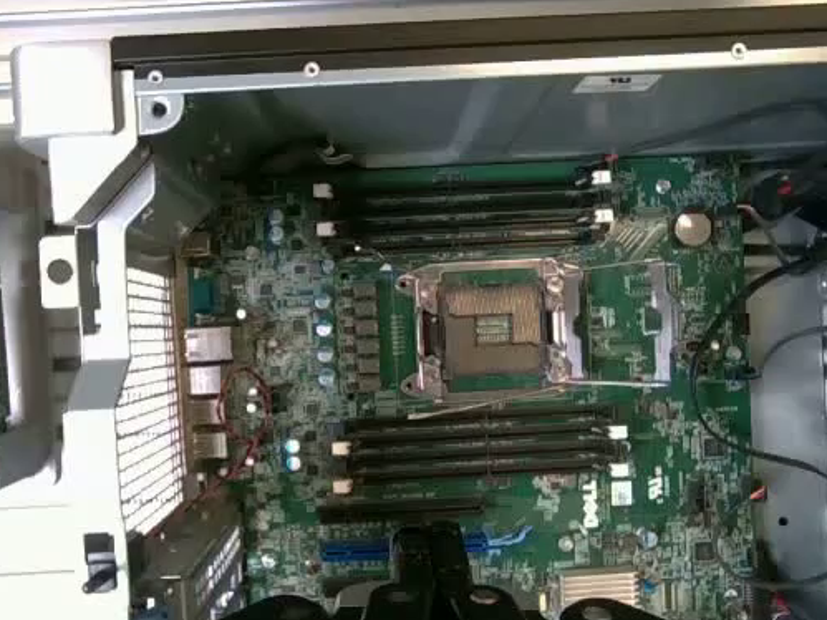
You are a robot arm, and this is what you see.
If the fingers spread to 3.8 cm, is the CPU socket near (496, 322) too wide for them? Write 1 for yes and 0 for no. 1
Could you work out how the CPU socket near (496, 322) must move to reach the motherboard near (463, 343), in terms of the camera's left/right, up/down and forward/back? 1.8 cm left / 1.2 cm down / 0.0 cm back
